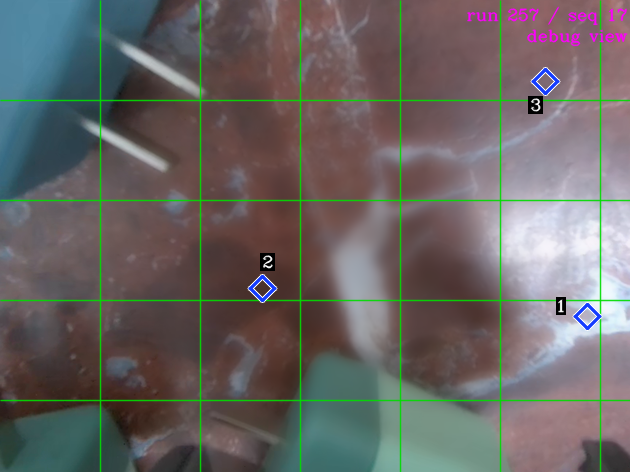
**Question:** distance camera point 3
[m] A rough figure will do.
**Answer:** around 0.09 metres

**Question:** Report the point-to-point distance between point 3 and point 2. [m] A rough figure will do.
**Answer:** around 0.07 metres

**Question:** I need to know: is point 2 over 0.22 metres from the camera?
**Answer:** no

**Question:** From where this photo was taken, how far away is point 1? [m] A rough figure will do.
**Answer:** around 0.11 metres

